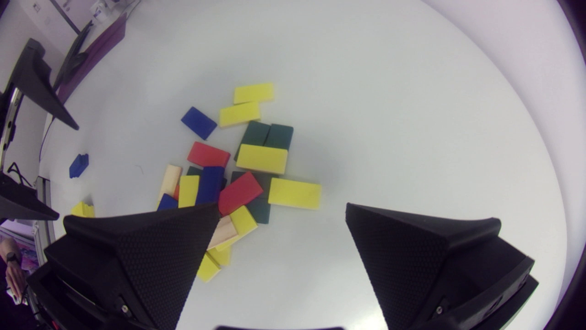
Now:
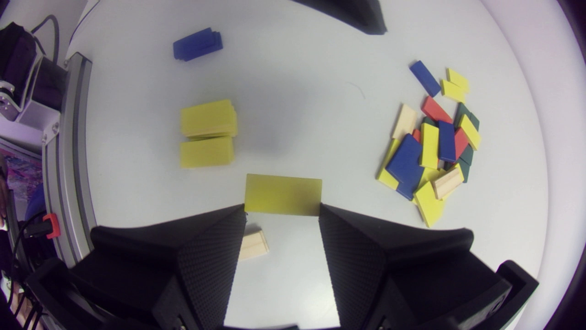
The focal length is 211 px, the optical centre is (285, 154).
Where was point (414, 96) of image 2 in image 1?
[184, 148]
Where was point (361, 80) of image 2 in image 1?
[142, 158]
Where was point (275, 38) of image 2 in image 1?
[106, 147]
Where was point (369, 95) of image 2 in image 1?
[146, 169]
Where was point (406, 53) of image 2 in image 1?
[181, 107]
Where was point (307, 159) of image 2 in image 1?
hidden
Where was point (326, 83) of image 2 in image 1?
[124, 171]
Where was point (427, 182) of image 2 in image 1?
hidden
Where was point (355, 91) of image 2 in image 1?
[138, 170]
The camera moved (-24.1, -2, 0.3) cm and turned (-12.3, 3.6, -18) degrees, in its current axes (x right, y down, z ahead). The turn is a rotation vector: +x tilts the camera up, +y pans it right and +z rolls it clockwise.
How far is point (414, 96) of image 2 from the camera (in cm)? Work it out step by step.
Match in image 1: (184, 148)
Lens distortion: too large to triangulate
Depth ~ 18.5 cm
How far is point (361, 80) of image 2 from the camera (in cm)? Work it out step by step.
Match in image 1: (142, 158)
Lens distortion: too large to triangulate
Depth ~ 18.5 cm
